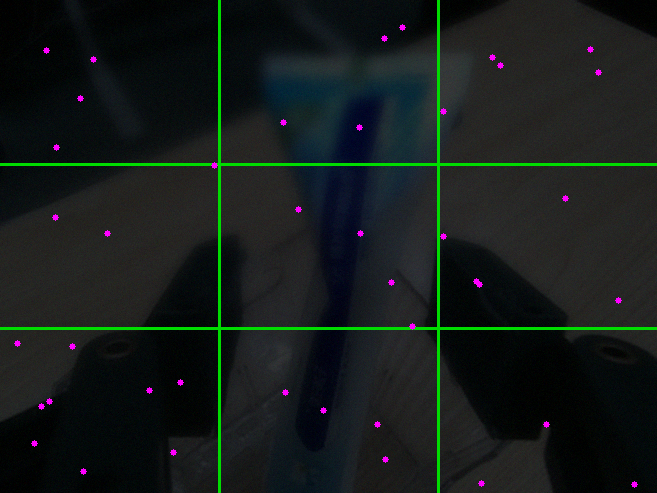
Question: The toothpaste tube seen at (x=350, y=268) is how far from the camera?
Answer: 11.9 cm

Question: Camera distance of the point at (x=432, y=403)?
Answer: 18.2 cm

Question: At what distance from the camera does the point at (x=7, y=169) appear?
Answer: 114.6 cm

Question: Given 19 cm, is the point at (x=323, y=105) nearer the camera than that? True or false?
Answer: True

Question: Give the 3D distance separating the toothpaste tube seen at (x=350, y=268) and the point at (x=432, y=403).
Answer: 9.3 cm

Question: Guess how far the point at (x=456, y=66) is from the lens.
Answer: 11.5 cm

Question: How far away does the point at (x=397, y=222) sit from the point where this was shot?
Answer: 11.6 cm

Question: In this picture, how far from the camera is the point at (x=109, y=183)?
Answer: 31.5 cm

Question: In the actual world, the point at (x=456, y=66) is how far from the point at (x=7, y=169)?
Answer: 138.6 cm

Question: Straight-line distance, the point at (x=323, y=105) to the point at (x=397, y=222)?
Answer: 3.6 cm

